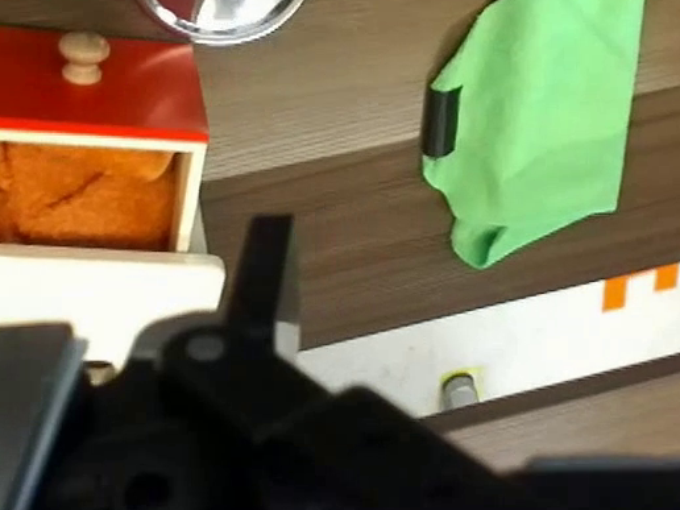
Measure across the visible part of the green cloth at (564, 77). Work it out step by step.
Actual size ≈ 10.8 cm
Edge pixels: (456, 53), (632, 92)
Size in pixels = √((632 − 456)² + (92 − 53)²) = 180 px
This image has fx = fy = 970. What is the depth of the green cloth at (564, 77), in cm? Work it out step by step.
Distance = focal length × actual size ÷ size in pixels = 970 × 10.8 ÷ 180 = 58.2 cm
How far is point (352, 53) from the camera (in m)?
0.54
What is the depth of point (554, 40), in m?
0.52
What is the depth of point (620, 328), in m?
1.65
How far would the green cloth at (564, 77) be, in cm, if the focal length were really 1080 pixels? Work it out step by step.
Distance = focal length × actual size ÷ size in pixels = 1080 × 10.8 ÷ 180 = 64.8 cm
